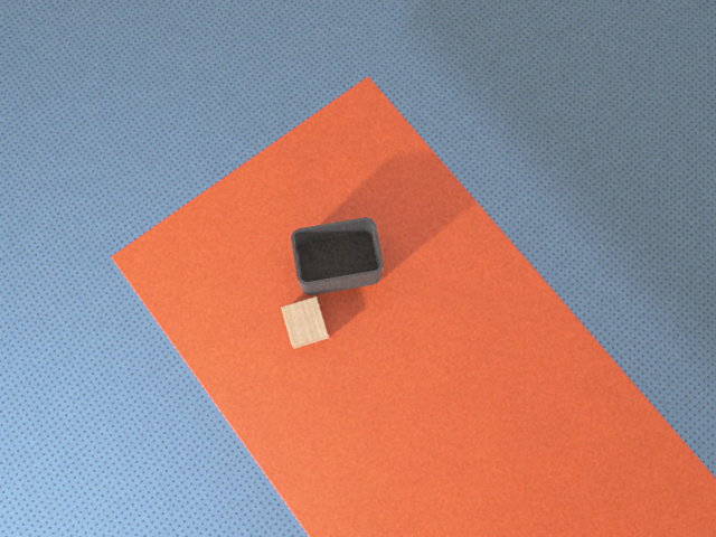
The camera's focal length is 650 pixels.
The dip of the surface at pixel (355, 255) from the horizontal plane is 0 degrees.
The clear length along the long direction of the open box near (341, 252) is 12 centimetres.
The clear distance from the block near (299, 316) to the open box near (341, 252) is 1 centimetre.
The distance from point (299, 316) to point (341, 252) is 13 centimetres.
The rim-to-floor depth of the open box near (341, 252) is 8 centimetres.
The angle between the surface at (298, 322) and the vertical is 90 degrees.
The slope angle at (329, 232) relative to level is 90 degrees.
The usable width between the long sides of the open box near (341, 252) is 8 centimetres.
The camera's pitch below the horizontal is 76 degrees.
